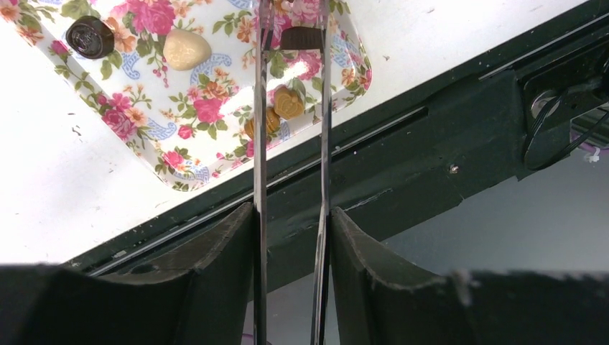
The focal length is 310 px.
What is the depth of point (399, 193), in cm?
35.3
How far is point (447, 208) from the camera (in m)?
0.375
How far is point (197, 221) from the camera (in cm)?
34.2
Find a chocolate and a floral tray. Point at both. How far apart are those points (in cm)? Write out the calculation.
Chocolate: pixel (90, 36), depth ≈ 22.2 cm
Floral tray: pixel (176, 113), depth ≈ 27.1 cm
Difference in the image plane ≈ 6.3 cm
Depth difference = 27.1 − 22.2 = 4.9 cm
Straight-line distance = √(difference in the image plane² + depth difference²) = √(6.3² + 4.9²) = 8.0 cm
